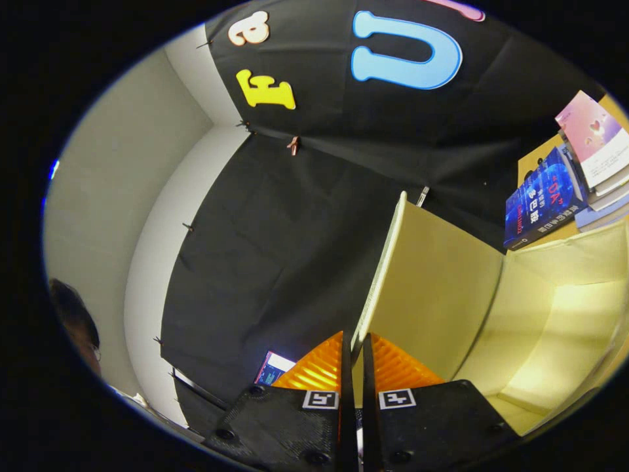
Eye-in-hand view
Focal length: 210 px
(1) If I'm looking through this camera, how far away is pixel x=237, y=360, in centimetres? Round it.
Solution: approx. 84 cm
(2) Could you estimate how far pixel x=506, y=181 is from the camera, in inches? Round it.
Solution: approx. 23 in
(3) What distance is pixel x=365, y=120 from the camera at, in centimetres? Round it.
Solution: approx. 77 cm
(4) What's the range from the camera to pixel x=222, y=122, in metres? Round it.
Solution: approx. 2.00 m
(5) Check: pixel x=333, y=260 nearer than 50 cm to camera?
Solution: no
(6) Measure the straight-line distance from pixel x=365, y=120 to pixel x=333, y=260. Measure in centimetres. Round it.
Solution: approx. 70 cm
